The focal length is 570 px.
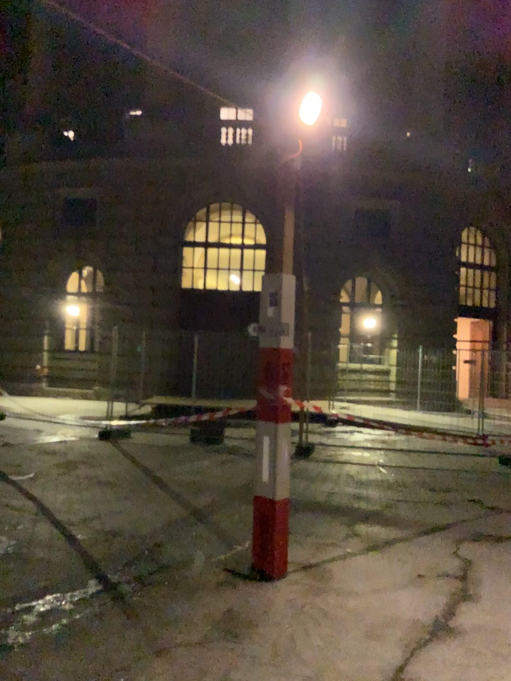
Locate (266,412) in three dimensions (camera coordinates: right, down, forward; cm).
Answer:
(8, 53, 382)

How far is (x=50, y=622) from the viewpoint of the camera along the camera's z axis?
2.91 metres

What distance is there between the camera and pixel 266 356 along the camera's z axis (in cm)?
379

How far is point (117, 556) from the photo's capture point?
3.91 meters

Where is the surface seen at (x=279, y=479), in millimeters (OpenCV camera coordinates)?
(169, 984, 3850)

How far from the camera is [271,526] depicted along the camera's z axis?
12.3ft

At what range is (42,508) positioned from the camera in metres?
4.86

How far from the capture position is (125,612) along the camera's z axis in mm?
3086

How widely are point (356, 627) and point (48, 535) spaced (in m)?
2.38

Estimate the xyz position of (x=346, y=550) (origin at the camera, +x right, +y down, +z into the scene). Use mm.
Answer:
(705, 1676, 4395)

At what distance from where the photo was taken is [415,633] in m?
3.03

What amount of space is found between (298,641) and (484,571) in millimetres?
1849

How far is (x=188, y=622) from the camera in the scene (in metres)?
3.01

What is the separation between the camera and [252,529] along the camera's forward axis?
3.82 m
